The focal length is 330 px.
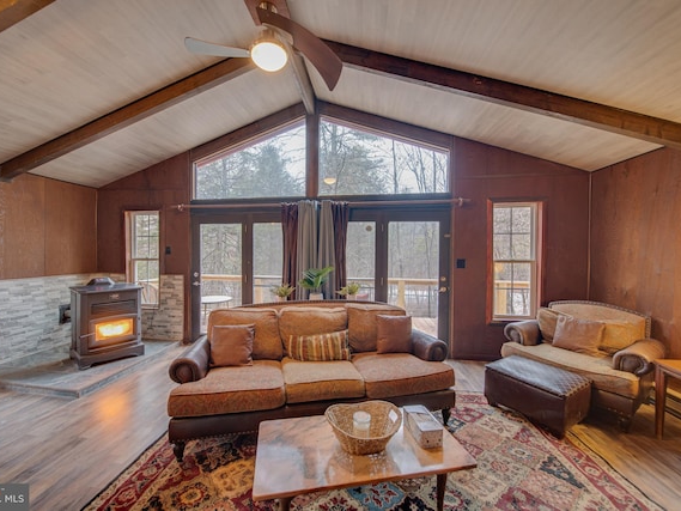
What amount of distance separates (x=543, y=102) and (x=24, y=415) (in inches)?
208

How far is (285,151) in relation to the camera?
4872mm

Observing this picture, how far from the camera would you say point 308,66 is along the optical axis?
392 centimetres

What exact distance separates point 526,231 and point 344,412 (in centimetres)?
358

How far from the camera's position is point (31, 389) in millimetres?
3195

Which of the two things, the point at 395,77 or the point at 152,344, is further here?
the point at 152,344

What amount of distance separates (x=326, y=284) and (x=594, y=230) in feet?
11.0

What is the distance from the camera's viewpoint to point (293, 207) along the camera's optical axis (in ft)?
15.1

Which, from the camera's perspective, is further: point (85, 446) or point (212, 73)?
point (212, 73)

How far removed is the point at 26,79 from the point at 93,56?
61 centimetres

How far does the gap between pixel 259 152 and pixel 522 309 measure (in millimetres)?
4257

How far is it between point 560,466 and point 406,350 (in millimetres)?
1326

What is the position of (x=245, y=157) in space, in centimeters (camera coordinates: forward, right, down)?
(494, -142, -147)

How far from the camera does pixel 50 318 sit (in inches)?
166

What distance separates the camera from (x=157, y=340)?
15.9 ft

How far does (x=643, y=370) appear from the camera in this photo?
2.78 meters

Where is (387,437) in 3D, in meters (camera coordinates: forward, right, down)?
(1.82, 0.25, 0.99)

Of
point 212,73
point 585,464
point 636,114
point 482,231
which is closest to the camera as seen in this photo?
point 585,464

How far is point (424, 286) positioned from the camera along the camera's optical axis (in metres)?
4.64

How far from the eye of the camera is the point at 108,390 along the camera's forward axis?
3.33 m

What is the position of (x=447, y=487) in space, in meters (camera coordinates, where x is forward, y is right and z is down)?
(2.14, 0.67, 1.47)

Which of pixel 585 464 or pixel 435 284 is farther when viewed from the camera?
pixel 435 284

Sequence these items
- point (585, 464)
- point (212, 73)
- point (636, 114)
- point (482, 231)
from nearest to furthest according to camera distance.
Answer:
point (585, 464)
point (636, 114)
point (212, 73)
point (482, 231)
